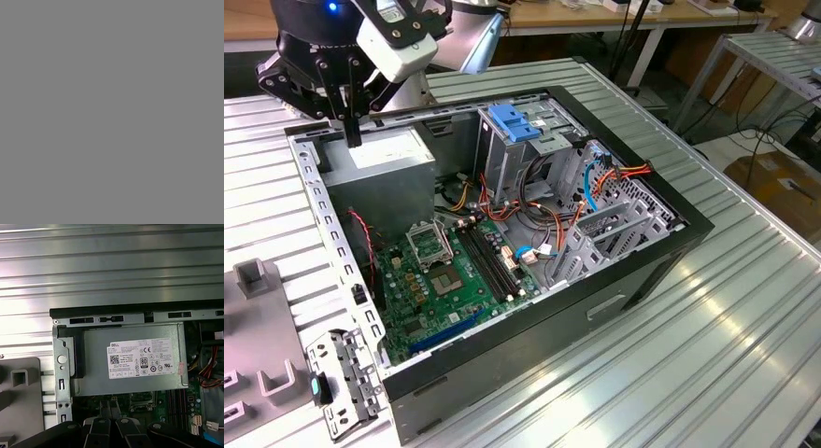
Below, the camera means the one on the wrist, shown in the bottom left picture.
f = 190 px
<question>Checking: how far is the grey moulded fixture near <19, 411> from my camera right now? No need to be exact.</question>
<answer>35 cm</answer>
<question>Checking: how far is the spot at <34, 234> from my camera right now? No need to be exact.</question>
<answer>38 cm</answer>
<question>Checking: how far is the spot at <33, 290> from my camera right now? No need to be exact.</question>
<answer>37 cm</answer>
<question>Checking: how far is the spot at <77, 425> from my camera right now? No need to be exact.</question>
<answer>10 cm</answer>
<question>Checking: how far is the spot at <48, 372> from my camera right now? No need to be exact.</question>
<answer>36 cm</answer>
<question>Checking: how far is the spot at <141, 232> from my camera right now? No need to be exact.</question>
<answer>40 cm</answer>
